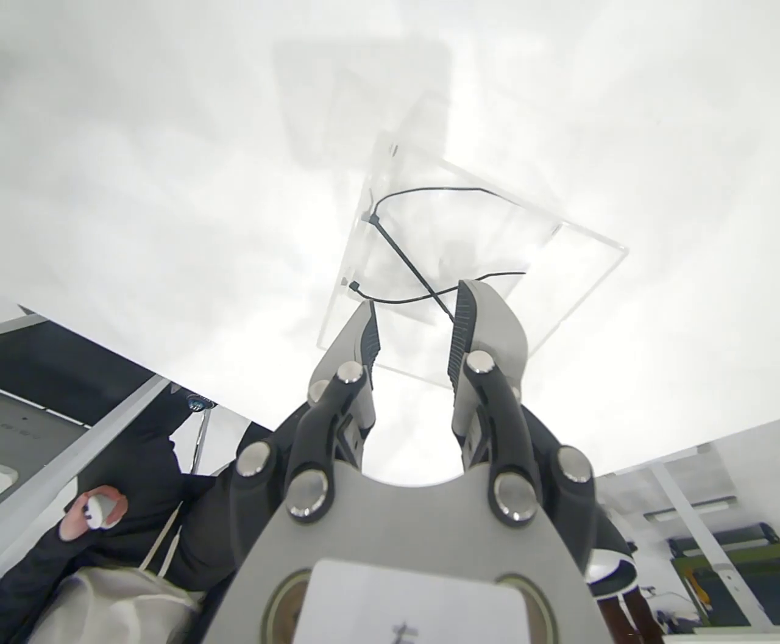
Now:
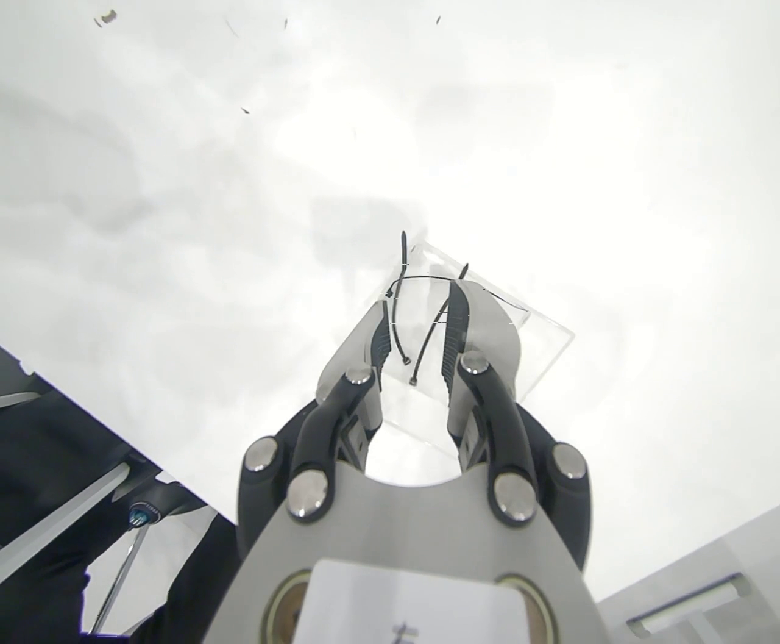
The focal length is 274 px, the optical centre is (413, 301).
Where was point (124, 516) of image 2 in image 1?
[185, 403]
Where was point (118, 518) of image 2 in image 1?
[180, 405]
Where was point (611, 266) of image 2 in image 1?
[717, 136]
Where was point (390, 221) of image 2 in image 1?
[387, 72]
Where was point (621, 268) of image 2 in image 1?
[730, 140]
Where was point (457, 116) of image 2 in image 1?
out of view
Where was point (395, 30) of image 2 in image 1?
out of view
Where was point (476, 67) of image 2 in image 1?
out of view
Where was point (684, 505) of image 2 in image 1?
[701, 413]
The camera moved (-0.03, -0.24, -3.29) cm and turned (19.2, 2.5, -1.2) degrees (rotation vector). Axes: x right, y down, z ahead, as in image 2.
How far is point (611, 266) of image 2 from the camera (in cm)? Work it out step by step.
In image 1: (717, 136)
Lens distortion: small
Corrected for the turn = (717, 136) rotated by (-19.2, -2.5, 1.2) degrees = (660, 253)
Disparity in x = 660 - 611 = 49 px
Pixels from centre = 660 - 413 = 247 px
Depth = (focal length * move right - pixels from centre * move ahead) / disparity = (274 * (-0.03) - 247 * (-3.29)) / 49 = (-8.22 - (-812.63)) / 49 = 804.41 / 49 = 16.4 cm
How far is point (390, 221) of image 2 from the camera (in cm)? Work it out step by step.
In image 1: (387, 72)
Lens distortion: small
Corrected for the turn = (387, 72) rotated by (-19.2, -2.5, 1.2) degrees = (384, 196)
Disparity in y = 196 - 221 = -25 px
Pixels from centre = 196 - 301 = -105 px
Depth = (focal length * move down - pixels from centre * move ahead) / disparity = (274 * (-0.24) - (-105) * (-3.29)) / (-25) = (-65.76 - 345.45) / (-25) = -411.21 / (-25) = 16.4 cm
